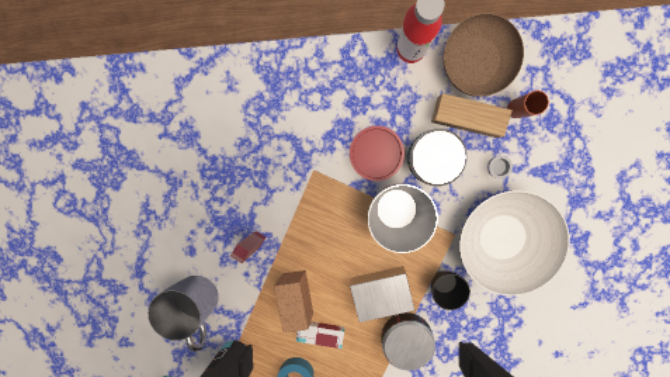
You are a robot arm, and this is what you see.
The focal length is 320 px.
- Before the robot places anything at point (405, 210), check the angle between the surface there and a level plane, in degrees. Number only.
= 0
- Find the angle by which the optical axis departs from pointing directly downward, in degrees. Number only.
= 8
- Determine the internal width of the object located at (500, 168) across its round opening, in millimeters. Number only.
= 27
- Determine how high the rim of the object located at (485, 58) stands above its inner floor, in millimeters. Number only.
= 30
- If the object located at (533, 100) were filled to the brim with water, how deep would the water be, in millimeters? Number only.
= 51
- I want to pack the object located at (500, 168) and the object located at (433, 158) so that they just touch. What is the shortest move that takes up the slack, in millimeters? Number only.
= 40
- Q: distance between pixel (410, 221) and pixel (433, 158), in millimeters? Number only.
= 107
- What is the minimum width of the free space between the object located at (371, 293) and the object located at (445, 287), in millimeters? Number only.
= 31
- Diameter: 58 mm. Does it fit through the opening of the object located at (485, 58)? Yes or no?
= yes
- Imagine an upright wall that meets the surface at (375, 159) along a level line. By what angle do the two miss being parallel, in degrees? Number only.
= 90
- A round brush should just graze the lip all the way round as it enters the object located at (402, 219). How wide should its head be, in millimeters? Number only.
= 90
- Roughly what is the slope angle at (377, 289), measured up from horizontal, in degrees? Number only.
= 1
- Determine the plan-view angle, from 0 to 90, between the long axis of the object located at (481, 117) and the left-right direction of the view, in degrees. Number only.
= 13
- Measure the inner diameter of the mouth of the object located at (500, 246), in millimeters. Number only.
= 156
